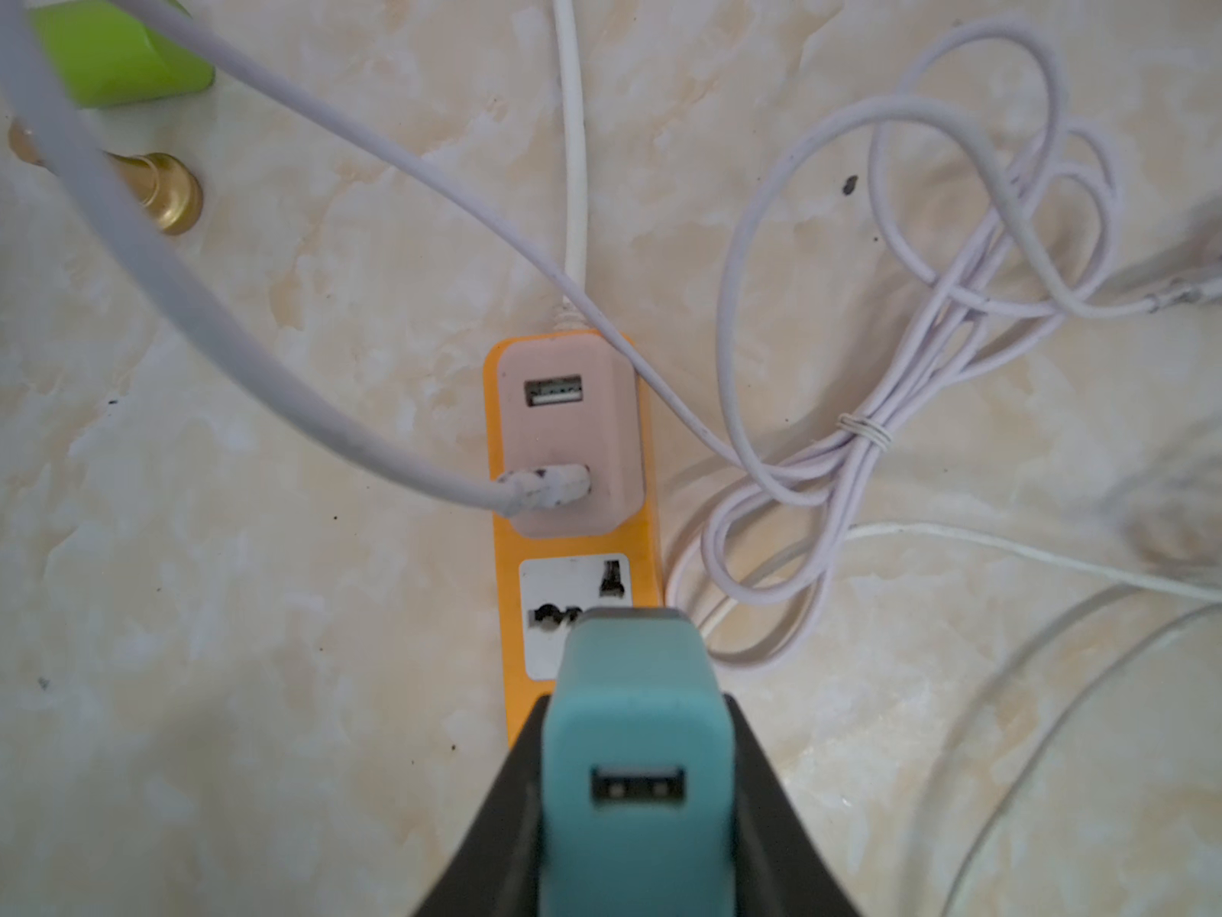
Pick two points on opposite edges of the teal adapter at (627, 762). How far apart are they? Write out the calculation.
True size ≈ 2.5 cm
Opposite edges: (542, 762), (734, 762)
Apparent size = 734 - 542 = 192 px
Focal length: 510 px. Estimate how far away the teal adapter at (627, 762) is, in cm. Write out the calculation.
Distance from the camera = focal length * true size / apparent size = 510 * 2.5 / 192 = 6.6 cm
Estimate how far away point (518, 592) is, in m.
0.15
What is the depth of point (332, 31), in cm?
19.8
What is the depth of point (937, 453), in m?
0.17
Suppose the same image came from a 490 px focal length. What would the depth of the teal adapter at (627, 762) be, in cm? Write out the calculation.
Distance from the camera = focal length * true size / apparent size = 490 * 2.5 / 192 = 6.4 cm
